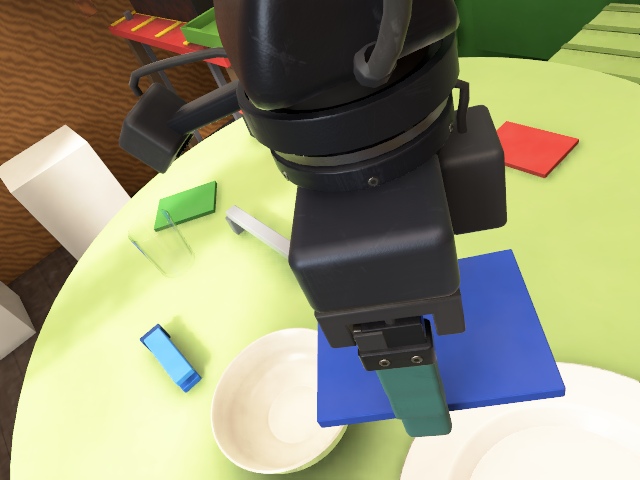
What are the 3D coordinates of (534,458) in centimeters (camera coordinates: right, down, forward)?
(19.0, 19.4, 42.7)

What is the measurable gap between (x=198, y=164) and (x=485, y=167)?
875 millimetres

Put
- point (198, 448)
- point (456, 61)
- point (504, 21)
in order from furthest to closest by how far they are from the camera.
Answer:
point (504, 21), point (198, 448), point (456, 61)

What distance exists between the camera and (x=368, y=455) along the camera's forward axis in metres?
0.477

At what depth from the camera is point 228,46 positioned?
0.134 meters

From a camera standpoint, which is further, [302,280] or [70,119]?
[70,119]

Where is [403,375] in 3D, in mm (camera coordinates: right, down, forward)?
(30, 49, 174)

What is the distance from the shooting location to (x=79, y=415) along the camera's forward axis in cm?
62.2

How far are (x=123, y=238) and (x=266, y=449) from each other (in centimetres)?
52.5

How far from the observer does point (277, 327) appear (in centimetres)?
62.2

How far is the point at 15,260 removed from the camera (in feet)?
7.393

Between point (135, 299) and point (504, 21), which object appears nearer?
point (135, 299)

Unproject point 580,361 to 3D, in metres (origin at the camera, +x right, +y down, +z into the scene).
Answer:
(0.258, 0.120, 0.477)

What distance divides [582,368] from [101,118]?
7.576ft

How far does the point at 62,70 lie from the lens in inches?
81.70

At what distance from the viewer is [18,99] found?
2.014m

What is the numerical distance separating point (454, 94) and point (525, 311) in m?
0.702

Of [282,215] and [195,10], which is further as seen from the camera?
[195,10]

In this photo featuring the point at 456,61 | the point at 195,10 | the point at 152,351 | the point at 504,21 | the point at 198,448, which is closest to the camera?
the point at 456,61

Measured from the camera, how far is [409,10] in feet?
0.334

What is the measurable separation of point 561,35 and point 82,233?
1948 millimetres

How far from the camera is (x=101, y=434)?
1.941ft

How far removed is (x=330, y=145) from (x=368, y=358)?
0.247 ft
